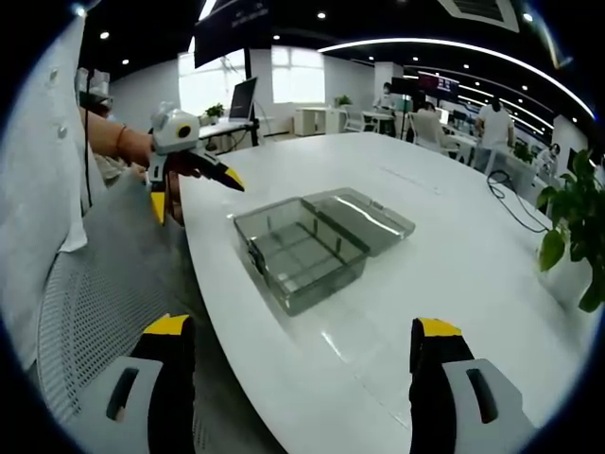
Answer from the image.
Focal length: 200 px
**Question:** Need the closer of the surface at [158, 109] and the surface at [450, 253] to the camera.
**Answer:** The surface at [158, 109].

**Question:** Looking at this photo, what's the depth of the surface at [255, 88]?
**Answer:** The depth is 2.4 ft.

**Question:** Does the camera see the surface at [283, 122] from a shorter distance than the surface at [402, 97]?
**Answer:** No

